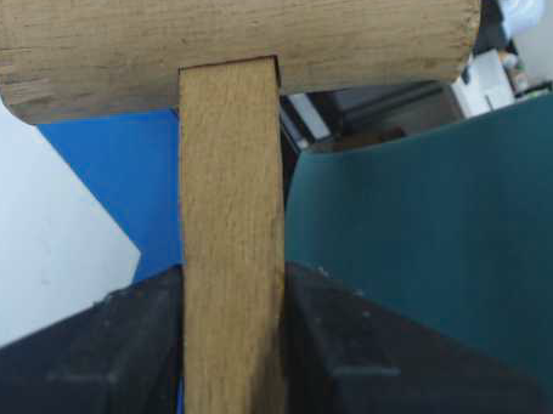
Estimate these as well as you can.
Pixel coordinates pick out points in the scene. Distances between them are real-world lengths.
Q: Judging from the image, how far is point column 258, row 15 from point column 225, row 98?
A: 1.8 cm.
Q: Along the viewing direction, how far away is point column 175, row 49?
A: 15.9 cm.
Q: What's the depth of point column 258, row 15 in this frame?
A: 15.8 cm.
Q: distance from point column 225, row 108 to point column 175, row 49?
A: 1.6 cm.
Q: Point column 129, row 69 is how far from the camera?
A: 16.0 cm.
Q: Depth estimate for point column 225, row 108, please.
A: 15.6 cm.
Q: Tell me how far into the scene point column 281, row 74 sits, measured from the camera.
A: 16.1 cm.
